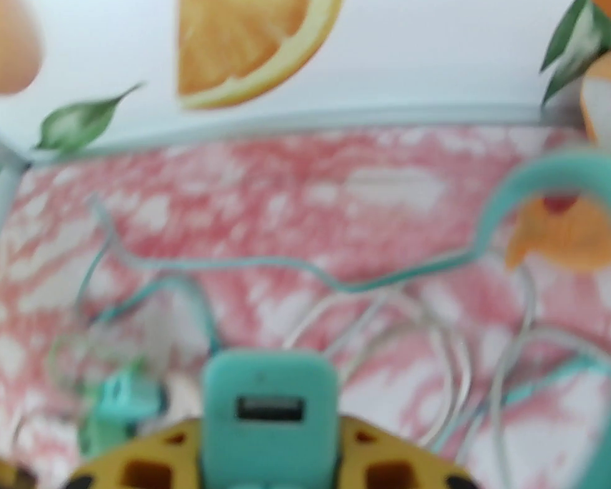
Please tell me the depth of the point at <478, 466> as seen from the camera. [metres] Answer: 0.063 metres.
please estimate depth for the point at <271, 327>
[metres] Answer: 0.319 metres.
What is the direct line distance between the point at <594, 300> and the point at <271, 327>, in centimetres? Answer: 25.2 centimetres.
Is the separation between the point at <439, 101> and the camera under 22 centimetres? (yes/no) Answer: No.
